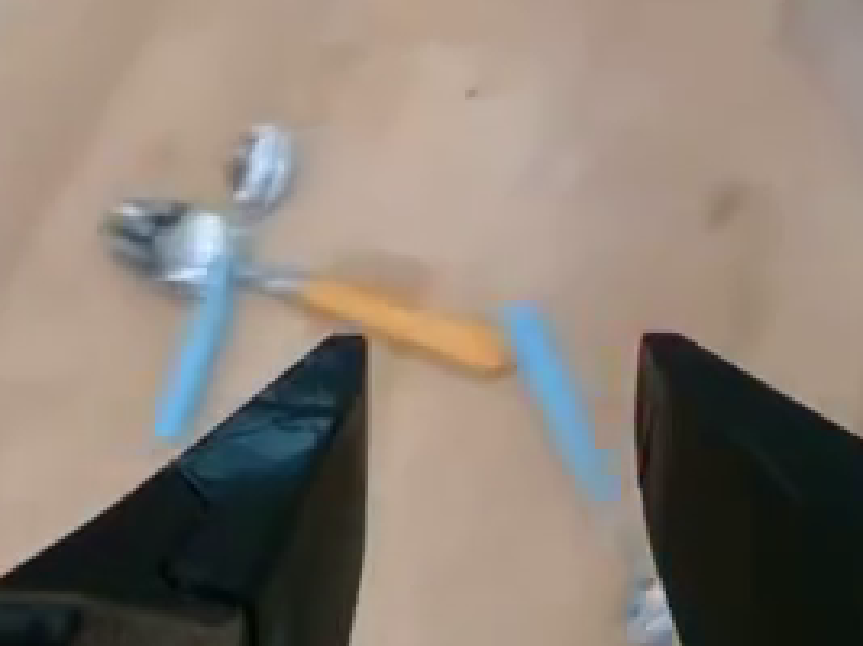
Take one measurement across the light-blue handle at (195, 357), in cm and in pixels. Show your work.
Physical span ≈ 8.7 cm
Opposite edges: (166, 442), (231, 255)
Span in pixels = √((231 − 166)² + (442 − 255)²) = 198 px
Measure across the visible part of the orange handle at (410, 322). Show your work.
Physical span ≈ 9.9 cm
Opposite edges: (305, 284), (511, 359)
Span in pixels = √((511 − 305)² + (359 − 284)²) = 219 px
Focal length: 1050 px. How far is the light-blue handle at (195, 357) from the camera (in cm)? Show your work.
Depth = focal length × physical span ÷ span in pixels = 1050 × 8.7 ÷ 198 = 46.1 cm
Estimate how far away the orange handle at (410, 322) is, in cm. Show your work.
Depth = focal length × physical span ÷ span in pixels = 1050 × 9.9 ÷ 219 = 47.5 cm
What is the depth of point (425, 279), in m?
0.476
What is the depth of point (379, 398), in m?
0.454
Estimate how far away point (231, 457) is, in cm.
7.6
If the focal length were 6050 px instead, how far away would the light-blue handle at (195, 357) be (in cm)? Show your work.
Depth = focal length × physical span ÷ span in pixels = 6050 × 8.7 ÷ 198 = 265.8 cm
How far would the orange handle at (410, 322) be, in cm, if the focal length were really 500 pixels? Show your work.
Depth = focal length × physical span ÷ span in pixels = 500 × 9.9 ÷ 219 = 22.6 cm
